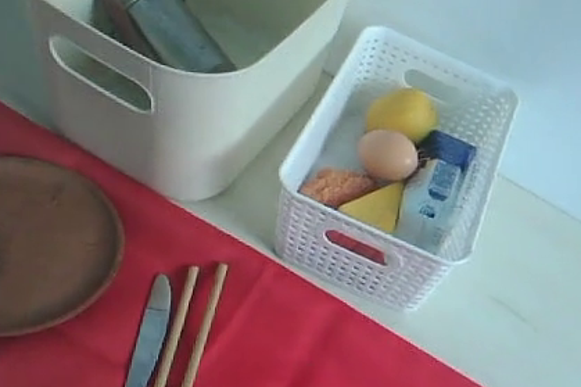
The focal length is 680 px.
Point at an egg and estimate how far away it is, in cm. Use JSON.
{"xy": [387, 154], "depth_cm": 56.6}
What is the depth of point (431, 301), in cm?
55.8
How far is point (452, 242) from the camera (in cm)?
53.3
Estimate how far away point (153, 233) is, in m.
0.51
